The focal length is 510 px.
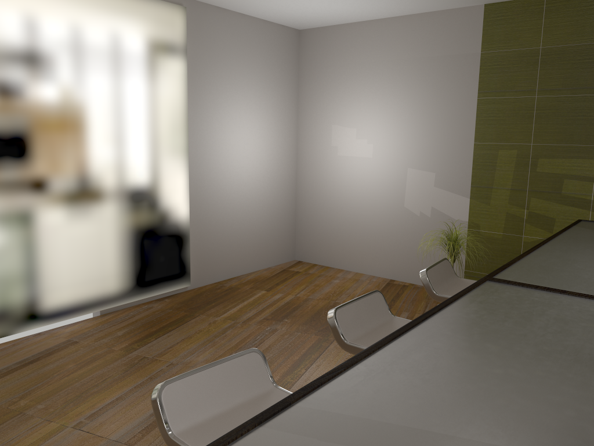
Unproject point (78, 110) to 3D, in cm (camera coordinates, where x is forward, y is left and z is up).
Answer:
(398, 169, 87)

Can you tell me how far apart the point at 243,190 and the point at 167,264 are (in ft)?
3.99

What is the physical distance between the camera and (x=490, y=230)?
4925mm

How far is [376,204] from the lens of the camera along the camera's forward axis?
5657mm

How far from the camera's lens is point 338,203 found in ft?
19.5

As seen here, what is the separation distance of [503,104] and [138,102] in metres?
3.26

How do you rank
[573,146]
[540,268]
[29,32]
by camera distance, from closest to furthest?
[540,268]
[29,32]
[573,146]

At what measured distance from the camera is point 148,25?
438cm

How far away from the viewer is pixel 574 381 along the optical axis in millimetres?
861

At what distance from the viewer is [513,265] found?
1.65 m

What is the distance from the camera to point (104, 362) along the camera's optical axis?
3471 millimetres

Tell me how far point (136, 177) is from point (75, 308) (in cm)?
119

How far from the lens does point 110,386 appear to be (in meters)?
3.14

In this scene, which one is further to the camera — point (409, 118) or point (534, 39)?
point (409, 118)

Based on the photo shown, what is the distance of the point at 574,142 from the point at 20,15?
14.5ft

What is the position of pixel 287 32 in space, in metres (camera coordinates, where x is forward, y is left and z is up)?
(5.84, 0.11, 2.16)

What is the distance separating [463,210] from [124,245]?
321cm

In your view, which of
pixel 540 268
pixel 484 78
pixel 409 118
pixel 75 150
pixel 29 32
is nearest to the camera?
pixel 540 268

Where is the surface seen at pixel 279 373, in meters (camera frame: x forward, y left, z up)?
(3.36, 0.12, -0.98)

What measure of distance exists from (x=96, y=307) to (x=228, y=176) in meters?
1.87

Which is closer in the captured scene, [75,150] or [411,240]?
[75,150]

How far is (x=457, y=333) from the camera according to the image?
106cm

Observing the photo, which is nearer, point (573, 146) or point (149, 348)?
point (149, 348)
